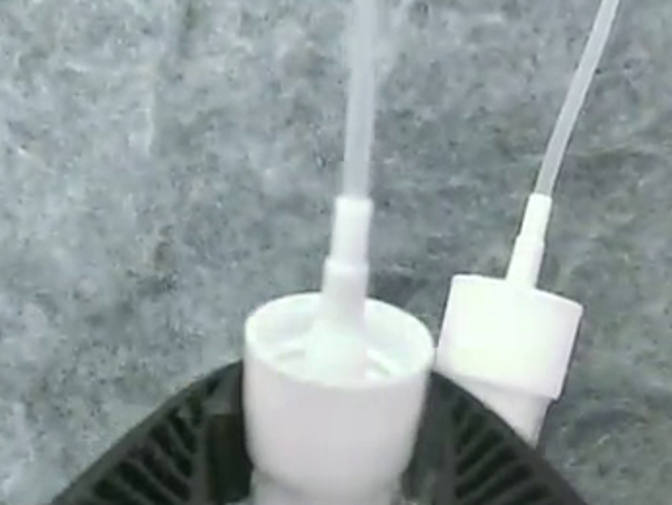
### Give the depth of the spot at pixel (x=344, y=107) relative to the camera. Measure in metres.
0.188 m

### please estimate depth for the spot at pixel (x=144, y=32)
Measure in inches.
7.6 in

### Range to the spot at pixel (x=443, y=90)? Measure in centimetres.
18.5 cm

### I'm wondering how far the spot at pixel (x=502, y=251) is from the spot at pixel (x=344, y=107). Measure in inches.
1.8 in

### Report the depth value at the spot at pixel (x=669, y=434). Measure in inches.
6.9 in

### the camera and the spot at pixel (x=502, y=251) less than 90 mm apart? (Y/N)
N

